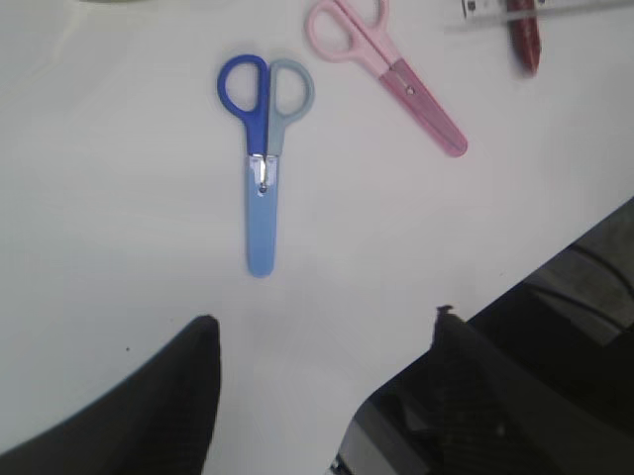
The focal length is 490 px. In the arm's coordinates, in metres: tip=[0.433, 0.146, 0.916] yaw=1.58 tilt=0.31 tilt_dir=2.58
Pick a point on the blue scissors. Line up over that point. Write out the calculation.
Blue scissors: pixel (263, 163)
Spot straight below the gripper: (275, 248)
Error right in the image: about -0.007 m
Error up in the image: about 0.047 m
Image right, in the arm's axes = (cos(yaw), sin(yaw)) = (cos(1.58), sin(1.58)) = (-0.009, 1.000)
Image up, in the arm's axes = (-sin(yaw), cos(yaw)) = (-1.000, -0.009)
Move = error right * image right + error up * image up = -0.007 * (-0.009, 1.000) + 0.047 * (-1.000, -0.009) = (-0.047, -0.007) m
New position = tip + move = (0.433, 0.146) + (-0.047, -0.007) = (0.386, 0.139) m
Distance to move = sqrt((-0.047)^2 + (-0.007)^2) = 0.048 m
Lined up before the move (within 0.02 m)? 0.048 >= 0.02, so no
